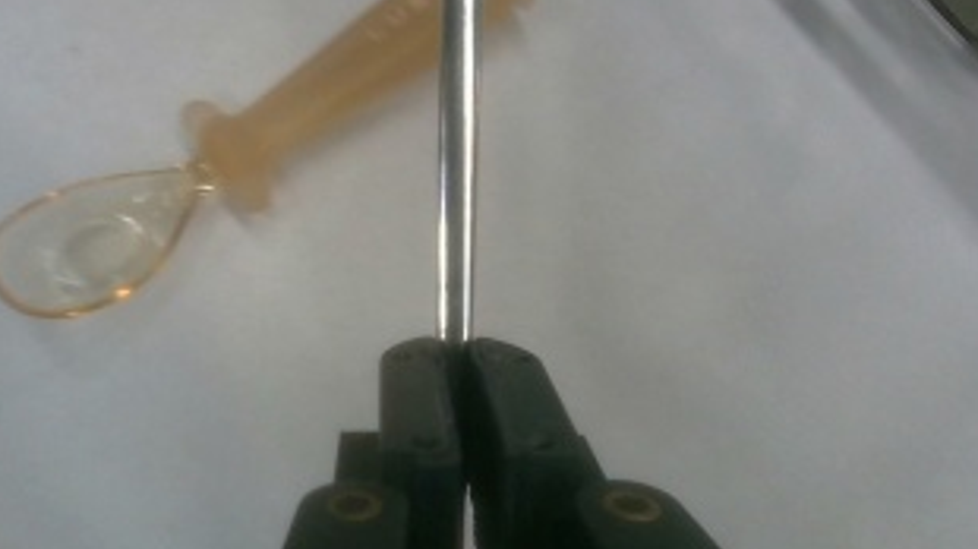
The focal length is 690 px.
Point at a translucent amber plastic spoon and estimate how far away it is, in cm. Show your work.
Location: (80, 244)
Opposite edges: (201, 103), (263, 205)
Span in the image = √((263 - 201)² + (205 - 103)²) = 119 px
True span ≈ 2.8 cm
Depth = focal length · true span / span in the image = 690 · 2.8 / 119 = 16.2 cm
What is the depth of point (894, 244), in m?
0.15
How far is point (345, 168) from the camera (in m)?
0.16
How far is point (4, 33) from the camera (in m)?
0.16
